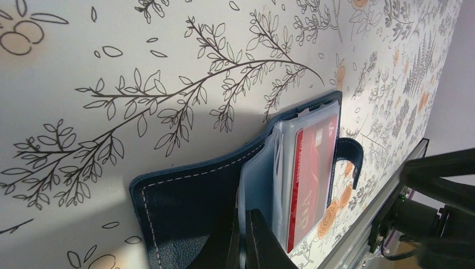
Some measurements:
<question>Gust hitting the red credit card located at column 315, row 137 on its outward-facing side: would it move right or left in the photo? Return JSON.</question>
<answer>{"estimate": "left"}</answer>
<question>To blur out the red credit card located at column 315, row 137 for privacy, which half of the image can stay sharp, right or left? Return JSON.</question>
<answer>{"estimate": "left"}</answer>
